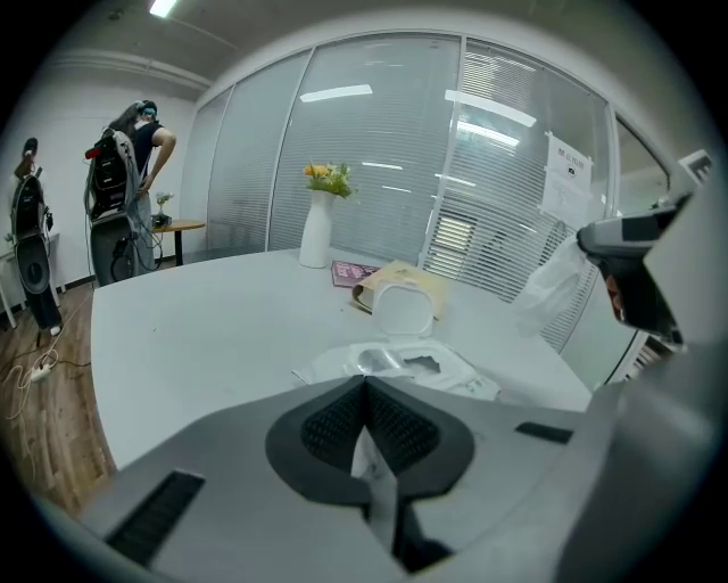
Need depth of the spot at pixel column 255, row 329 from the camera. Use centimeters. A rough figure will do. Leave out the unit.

21

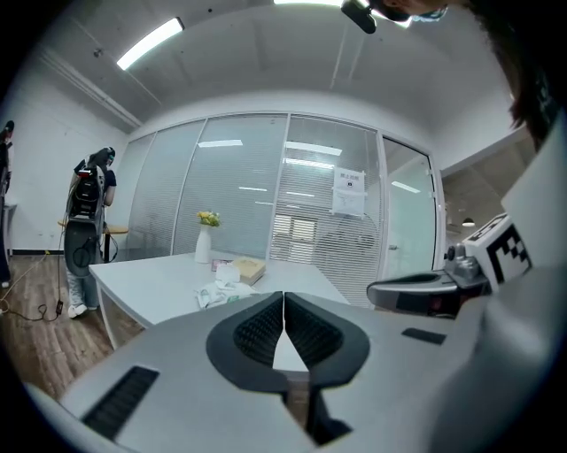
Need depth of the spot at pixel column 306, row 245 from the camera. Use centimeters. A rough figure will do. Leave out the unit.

120

